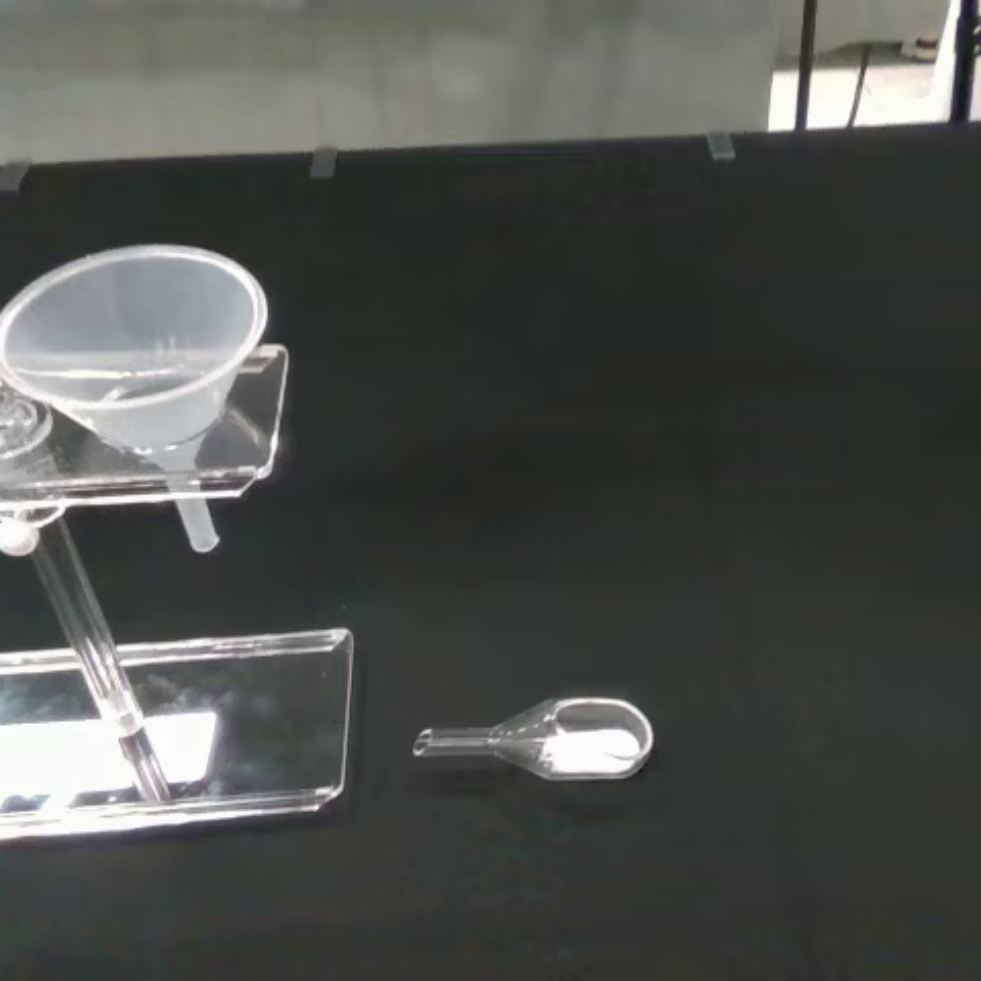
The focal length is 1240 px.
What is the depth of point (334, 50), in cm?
129.1
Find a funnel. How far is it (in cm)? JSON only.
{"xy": [131, 338], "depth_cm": 45.1}
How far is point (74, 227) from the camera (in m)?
0.877
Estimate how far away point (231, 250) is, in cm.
86.0
